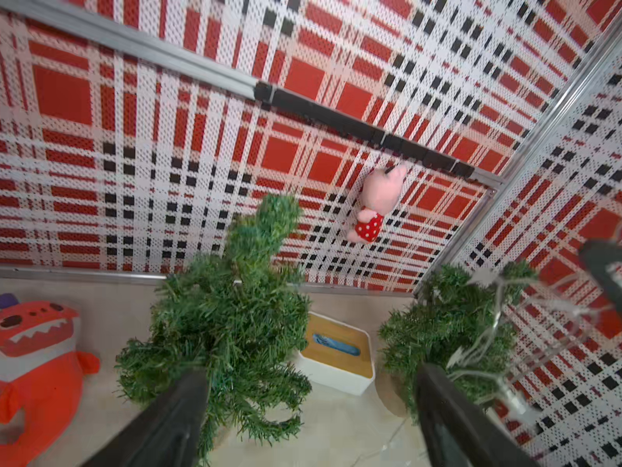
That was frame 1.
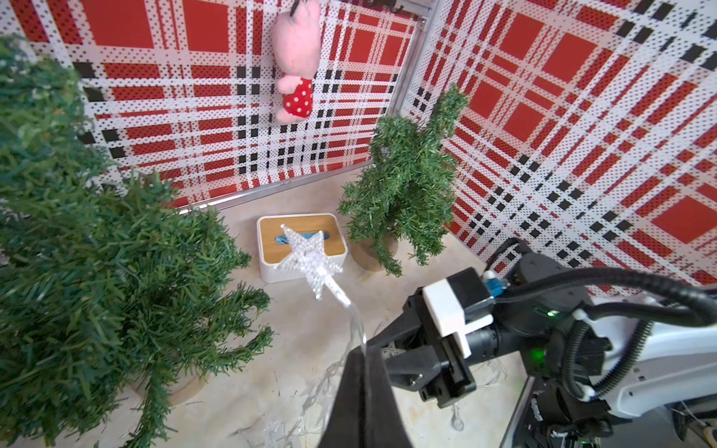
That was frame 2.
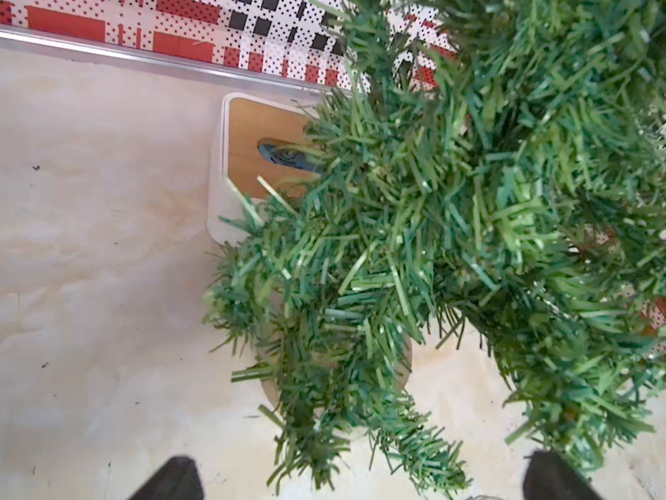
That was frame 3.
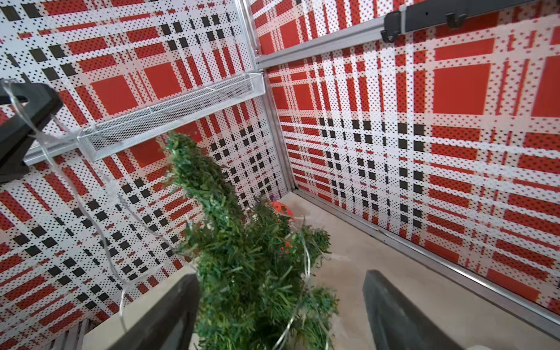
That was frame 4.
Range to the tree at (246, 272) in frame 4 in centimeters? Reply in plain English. That's 21.0 cm.
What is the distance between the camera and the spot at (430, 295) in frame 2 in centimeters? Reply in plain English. Around 20.5 cm.
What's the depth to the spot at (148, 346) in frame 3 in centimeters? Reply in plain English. It's about 31.7 cm away.
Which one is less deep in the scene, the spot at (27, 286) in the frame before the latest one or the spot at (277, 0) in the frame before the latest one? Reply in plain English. the spot at (27, 286) in the frame before the latest one
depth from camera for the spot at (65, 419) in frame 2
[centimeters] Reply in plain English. Around 16.4 cm.
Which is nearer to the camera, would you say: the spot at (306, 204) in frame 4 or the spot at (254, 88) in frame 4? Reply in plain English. Going with the spot at (254, 88) in frame 4.
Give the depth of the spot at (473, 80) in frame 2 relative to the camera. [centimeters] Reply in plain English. Estimated at 69.0 cm.
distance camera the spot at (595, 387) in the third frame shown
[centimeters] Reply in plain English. 15.3 cm or so.
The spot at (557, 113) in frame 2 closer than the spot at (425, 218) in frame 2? No.
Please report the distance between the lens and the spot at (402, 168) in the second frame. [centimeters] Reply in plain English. 45.2 cm, roughly.
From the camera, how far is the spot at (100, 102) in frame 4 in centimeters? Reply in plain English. Depth: 49.0 cm.
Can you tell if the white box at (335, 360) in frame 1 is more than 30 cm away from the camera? Yes.
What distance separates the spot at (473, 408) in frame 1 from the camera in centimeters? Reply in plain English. Estimated at 7.1 cm.
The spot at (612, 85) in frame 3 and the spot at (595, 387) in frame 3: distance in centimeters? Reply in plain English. Close to 9.8 cm.
